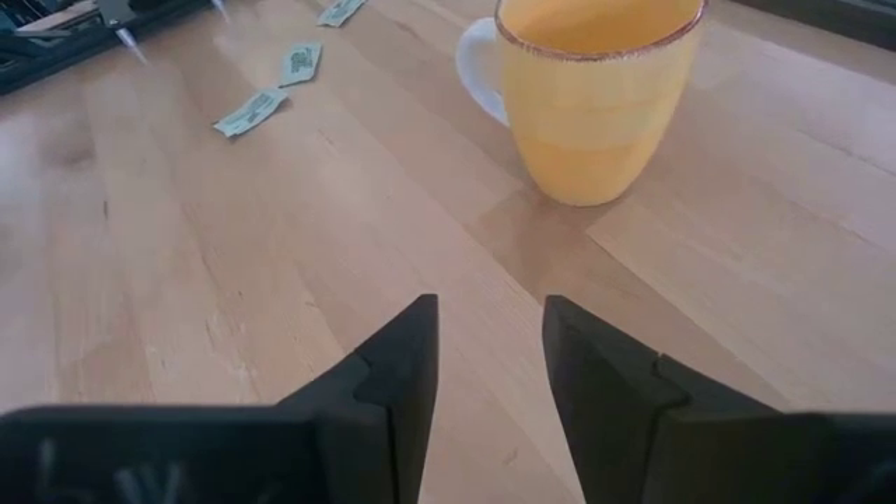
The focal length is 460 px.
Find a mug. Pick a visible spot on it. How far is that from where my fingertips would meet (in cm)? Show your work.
Where the fingertips would meet: pixel (494, 330), depth: about 10.9 cm
Mug: pixel (595, 56), depth: about 17.2 cm
Ahead = object depth - fingertip depth = 17.2 - 10.9 = 6.3 cm
Right of the fingertips: about 4.5 cm
Down from the fingertips: about -9.3 cm
Total distance = sqrt(ahead^2 + right^2 + down^2) = sqrt(6.3^2 + 4.5^2 + (-9.3)^2) = 12.1 cm
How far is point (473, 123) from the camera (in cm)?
32.0
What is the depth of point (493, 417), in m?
0.20
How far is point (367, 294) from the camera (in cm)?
24.9
